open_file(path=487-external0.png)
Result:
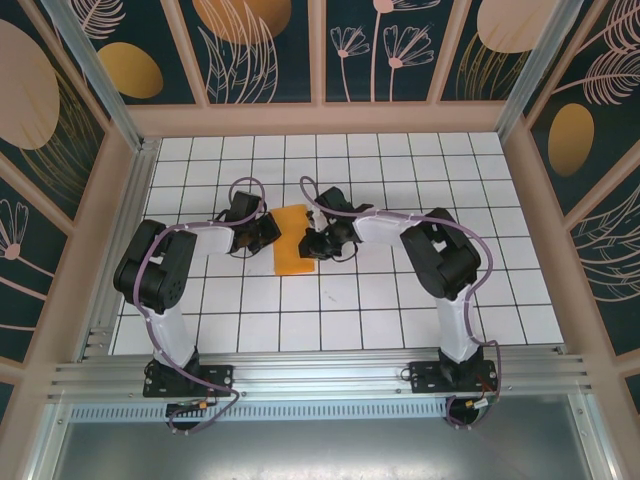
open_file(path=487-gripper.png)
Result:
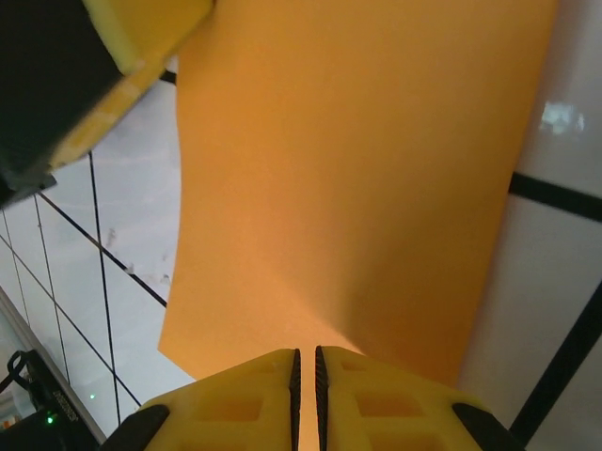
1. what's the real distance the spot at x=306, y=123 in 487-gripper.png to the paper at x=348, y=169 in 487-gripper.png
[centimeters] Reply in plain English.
I get 1.7 cm.
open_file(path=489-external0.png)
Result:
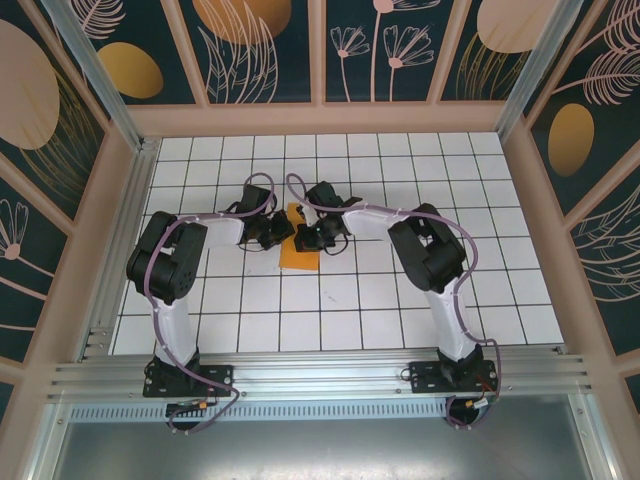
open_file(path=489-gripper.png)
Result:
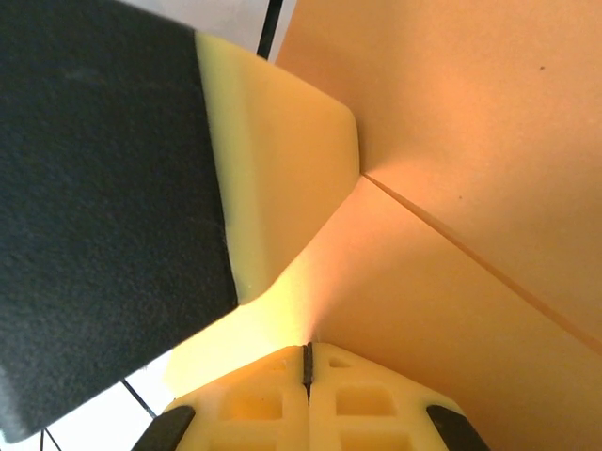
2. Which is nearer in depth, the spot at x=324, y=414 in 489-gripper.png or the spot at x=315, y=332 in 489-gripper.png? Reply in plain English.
The spot at x=324, y=414 in 489-gripper.png.
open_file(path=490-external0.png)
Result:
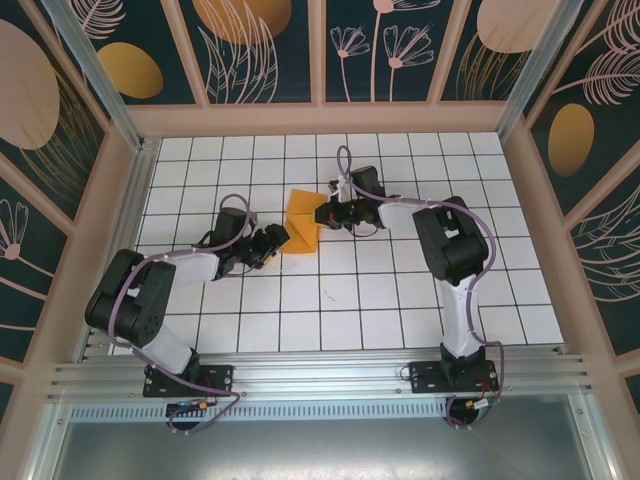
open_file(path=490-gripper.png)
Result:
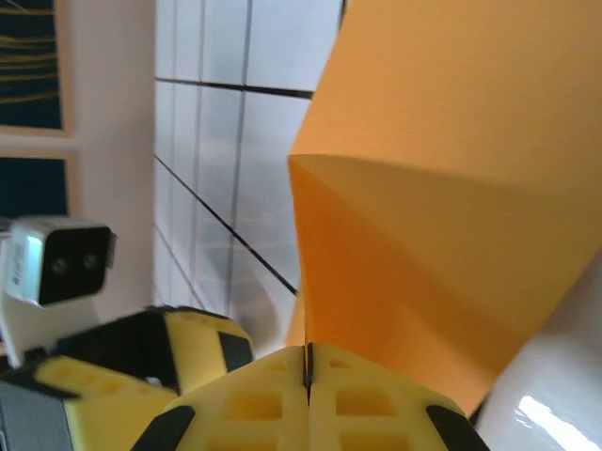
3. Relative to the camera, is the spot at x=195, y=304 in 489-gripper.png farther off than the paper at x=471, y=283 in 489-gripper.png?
nope
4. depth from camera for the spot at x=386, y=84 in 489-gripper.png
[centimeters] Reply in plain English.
Its depth is about 7.1 cm.
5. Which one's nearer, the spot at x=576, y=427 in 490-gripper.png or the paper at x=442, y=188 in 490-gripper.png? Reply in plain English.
Should be the spot at x=576, y=427 in 490-gripper.png.
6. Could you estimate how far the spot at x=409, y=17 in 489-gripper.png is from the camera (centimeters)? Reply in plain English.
Looks like 6.7 cm.
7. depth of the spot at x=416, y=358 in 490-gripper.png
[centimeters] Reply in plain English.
Looks like 12.5 cm.
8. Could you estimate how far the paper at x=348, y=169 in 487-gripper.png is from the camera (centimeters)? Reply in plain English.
Estimated at 9.0 cm.
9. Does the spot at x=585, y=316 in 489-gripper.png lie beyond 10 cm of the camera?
nope
